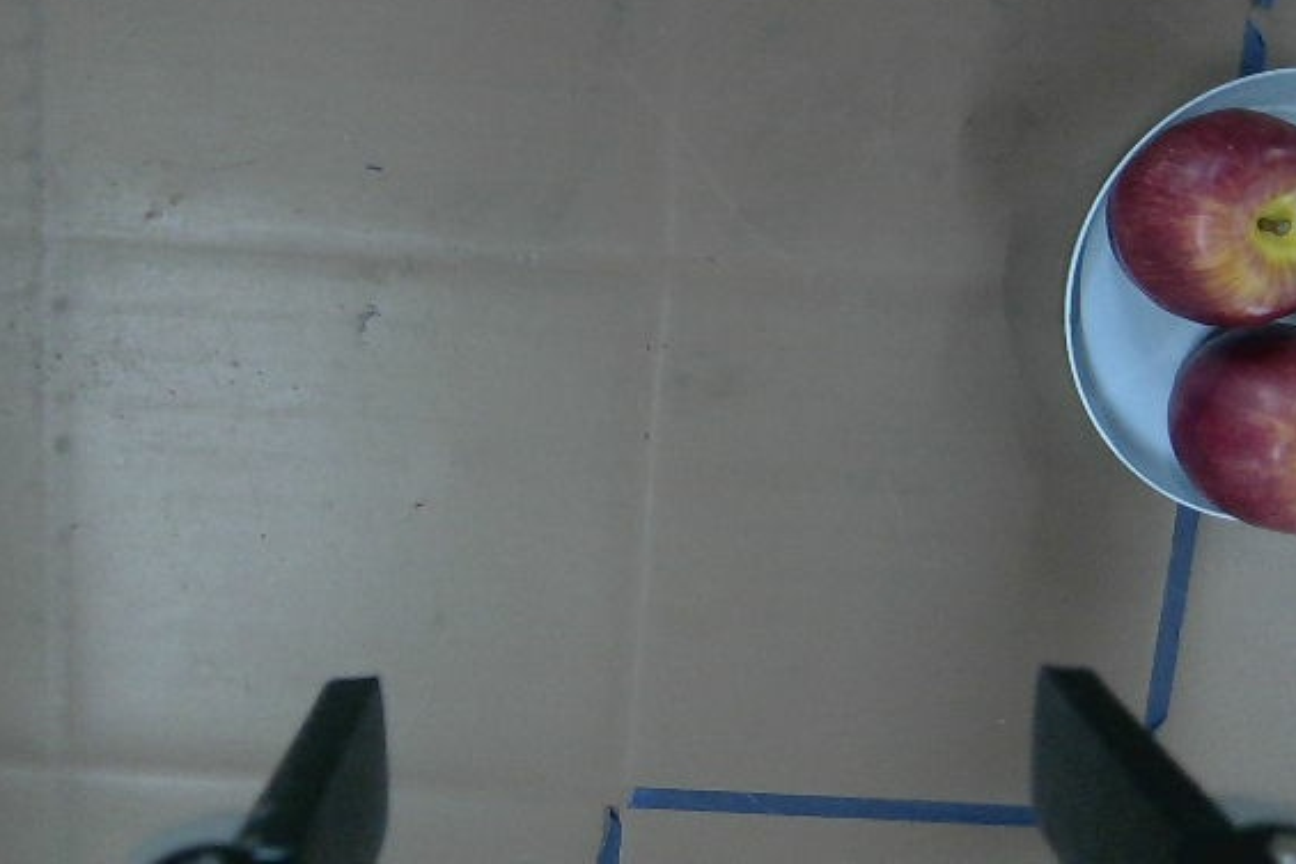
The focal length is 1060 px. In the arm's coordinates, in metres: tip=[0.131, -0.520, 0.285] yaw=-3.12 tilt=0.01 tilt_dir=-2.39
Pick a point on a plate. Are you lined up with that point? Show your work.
Plate: at (1131, 347)
Spot straight below the gripper: (649, 395)
Error right in the image ≈ 0.201 m
Error up in the image ≈ 0.018 m
Image right, in the arm's axes = (cos(yaw), sin(yaw)) = (cos(-3.12), sin(-3.12)) = (-1.000, -0.022)
Image up, in the arm's axes = (-sin(yaw), cos(yaw)) = (0.022, -1.000)
Move = error right * image right + error up * image up = 0.201 * (-1.000, -0.022) + 0.018 * (0.022, -1.000) = (-0.201, -0.022) m
New position = tip + move = (0.131, -0.520) + (-0.201, -0.022) = (-0.070, -0.542) m
Length of the move = sqrt((-0.201)^2 + (-0.022)^2) = 0.202 m
Lined up (within 0.02 m)? 0.202 >= 0.02, so no
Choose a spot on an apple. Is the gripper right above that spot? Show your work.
Apple: at (1232, 209)
Spot straight below the gripper: (649, 395)
Error right in the image ≈ 0.203 m
Error up in the image ≈ 0.074 m
Image right, in the arm's axes = (cos(yaw), sin(yaw)) = (cos(-3.12), sin(-3.12)) = (-1.000, -0.022)
Image up, in the arm's axes = (-sin(yaw), cos(yaw)) = (0.022, -1.000)
Move = error right * image right + error up * image up = 0.203 * (-1.000, -0.022) + 0.074 * (0.022, -1.000) = (-0.201, -0.078) m
New position = tip + move = (0.131, -0.520) + (-0.201, -0.078) = (-0.070, -0.598) m
Length of the move = sqrt((-0.201)^2 + (-0.078)^2) = 0.216 m
Lined up (within 0.02 m)? 0.216 >= 0.02, so no
